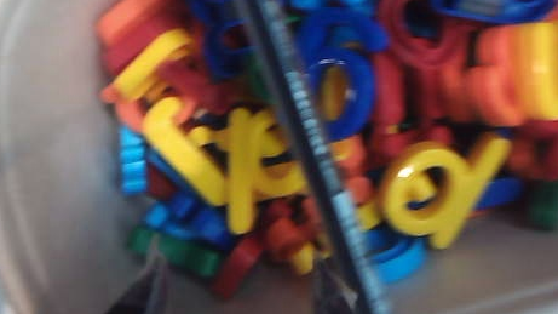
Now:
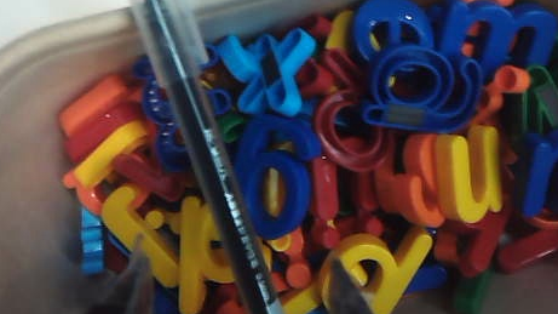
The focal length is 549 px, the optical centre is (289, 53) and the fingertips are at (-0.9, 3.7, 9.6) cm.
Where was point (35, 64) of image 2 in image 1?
out of view
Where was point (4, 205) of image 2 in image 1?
[39, 124]
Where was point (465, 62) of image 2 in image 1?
out of view
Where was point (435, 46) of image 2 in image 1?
out of view
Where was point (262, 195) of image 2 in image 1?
[319, 99]
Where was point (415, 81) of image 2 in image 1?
out of view
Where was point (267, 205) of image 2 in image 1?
[325, 109]
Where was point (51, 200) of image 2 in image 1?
[88, 119]
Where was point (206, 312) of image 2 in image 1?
[257, 230]
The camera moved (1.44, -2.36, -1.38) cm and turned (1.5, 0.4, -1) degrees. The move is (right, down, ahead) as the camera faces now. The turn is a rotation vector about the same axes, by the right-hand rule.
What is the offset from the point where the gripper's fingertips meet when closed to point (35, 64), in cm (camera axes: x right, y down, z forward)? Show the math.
Match in image 1: out of view, so can't triangulate
Depth: about 13.6 cm
Right of the camera = (x - centre x) * depth / focal length = (35 - 289) * 13.6 / 549 = -6.3 cm
Down from the camera = (y - centre y) * depth / focal length = (64 - 53) * 13.6 / 549 = 0.3 cm
Offset = (right, down, depth) - fingertips = (-6.3, 0.3, 13.6) - (-0.9, 3.7, 9.6) = (-5.4, -3.4, 4.0) cm
Would closing now pinch that exact spot? no
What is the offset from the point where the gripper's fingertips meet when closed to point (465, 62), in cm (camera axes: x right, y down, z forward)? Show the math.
Match in image 1: out of view, so can't triangulate
Depth: about 14.5 cm
Right of the camera = (x - centre x) * depth / focal length = (465 - 289) * 14.5 / 549 = 4.6 cm
Down from the camera = (y - centre y) * depth / focal length = (62 - 53) * 14.5 / 549 = 0.2 cm
Offset = (right, down, depth) - fingertips = (4.6, 0.2, 14.5) - (-0.9, 3.7, 9.6) = (5.5, -3.5, 4.9) cm
Would closing now pinch that exact spot? no
